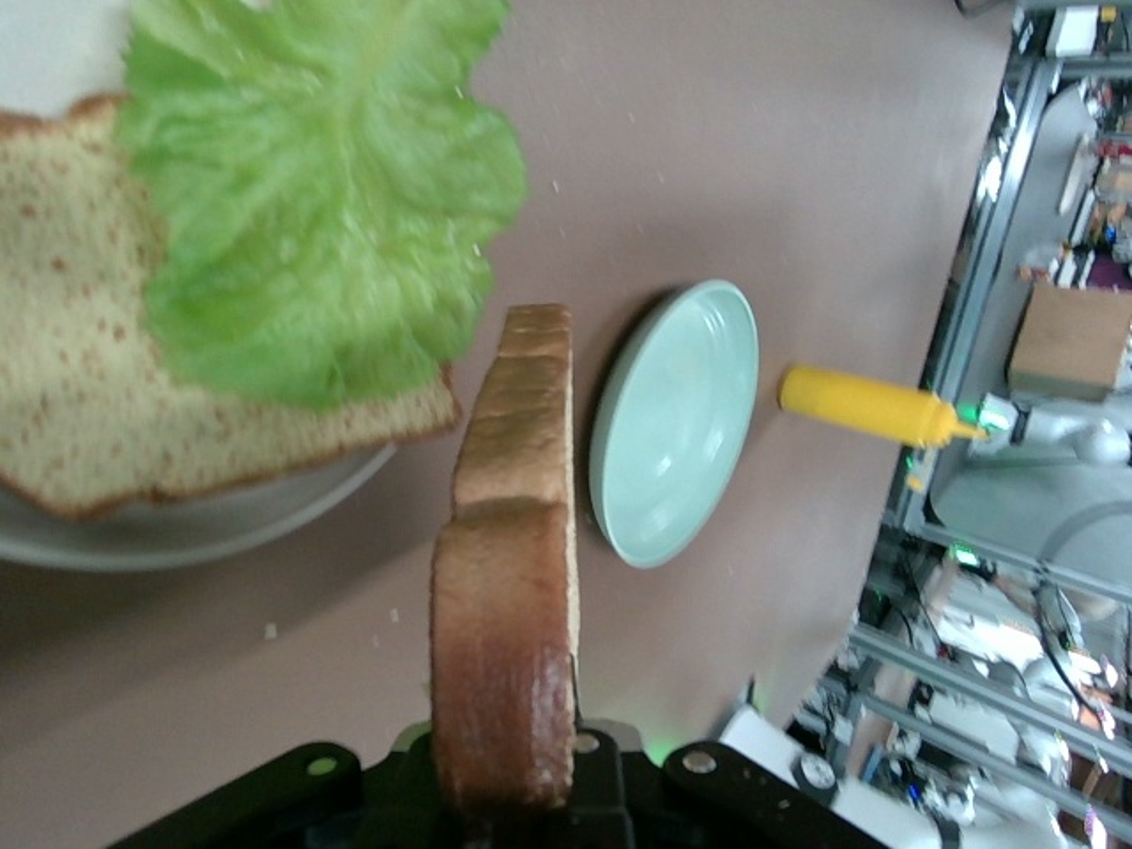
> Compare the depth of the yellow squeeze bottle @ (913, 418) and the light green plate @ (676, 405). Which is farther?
yellow squeeze bottle
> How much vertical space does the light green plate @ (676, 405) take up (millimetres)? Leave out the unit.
25
